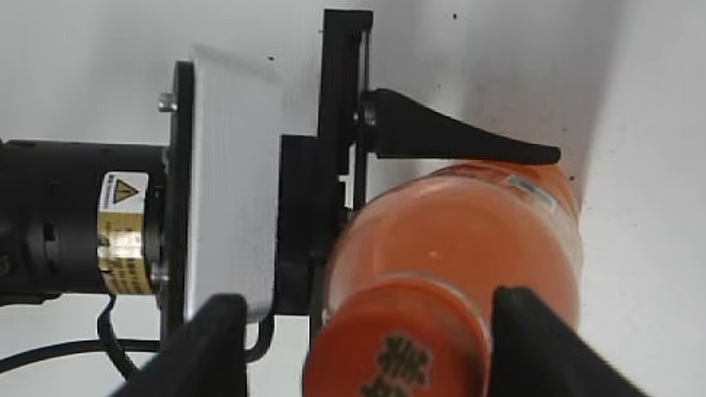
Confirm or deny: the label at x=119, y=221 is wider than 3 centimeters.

no

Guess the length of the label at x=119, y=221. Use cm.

around 4.2 centimeters

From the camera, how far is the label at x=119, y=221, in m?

around 0.237 meters

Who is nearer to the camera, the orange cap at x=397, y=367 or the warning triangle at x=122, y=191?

the orange cap

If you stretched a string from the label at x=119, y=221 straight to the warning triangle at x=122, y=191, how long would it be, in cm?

around 1.0 centimeters

